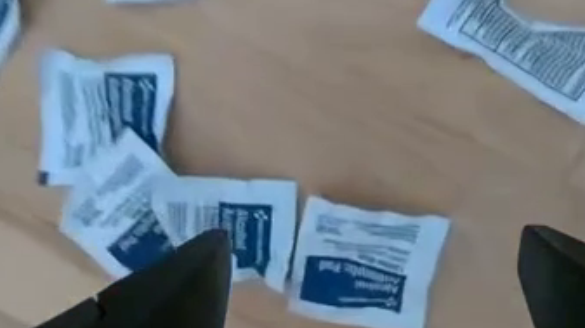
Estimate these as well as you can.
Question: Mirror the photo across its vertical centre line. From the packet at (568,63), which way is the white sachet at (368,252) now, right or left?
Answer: right

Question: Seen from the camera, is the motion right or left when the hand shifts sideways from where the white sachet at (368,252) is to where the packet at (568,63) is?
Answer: right

